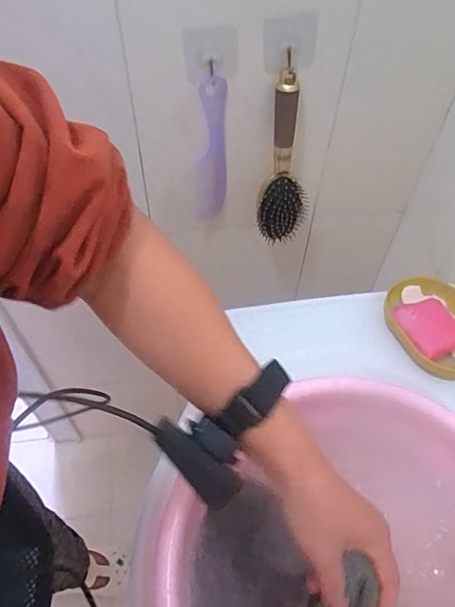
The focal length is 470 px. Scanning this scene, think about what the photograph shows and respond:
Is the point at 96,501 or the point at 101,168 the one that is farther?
the point at 96,501

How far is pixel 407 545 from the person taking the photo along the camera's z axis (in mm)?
466

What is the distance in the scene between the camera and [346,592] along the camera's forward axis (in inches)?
13.32

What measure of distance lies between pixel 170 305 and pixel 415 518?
34.2cm

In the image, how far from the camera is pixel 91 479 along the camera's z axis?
1207 mm

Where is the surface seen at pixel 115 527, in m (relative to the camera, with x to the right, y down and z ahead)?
(-0.276, 0.548, 1.162)

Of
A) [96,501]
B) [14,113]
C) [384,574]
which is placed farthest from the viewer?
[96,501]

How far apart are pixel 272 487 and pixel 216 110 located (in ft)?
1.37

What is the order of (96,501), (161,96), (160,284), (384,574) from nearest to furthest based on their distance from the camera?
1. (160,284)
2. (384,574)
3. (161,96)
4. (96,501)

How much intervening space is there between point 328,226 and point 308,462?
0.54 m

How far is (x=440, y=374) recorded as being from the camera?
1.768ft

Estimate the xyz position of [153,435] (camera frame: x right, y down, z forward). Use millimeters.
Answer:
(-52, 92, 331)

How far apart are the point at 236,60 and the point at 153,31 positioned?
0.10 m

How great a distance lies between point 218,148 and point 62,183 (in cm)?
37.1

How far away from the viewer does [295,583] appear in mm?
422

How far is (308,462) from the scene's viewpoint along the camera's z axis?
0.33 metres

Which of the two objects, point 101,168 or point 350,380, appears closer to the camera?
point 101,168

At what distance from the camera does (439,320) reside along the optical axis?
0.55 meters

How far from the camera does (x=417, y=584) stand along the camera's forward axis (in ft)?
1.46

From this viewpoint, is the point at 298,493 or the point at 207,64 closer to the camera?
the point at 298,493

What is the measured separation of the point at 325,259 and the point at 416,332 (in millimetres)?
301

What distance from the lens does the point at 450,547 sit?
1.480 feet

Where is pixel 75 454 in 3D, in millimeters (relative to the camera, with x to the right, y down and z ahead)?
(-393, 388, 1221)
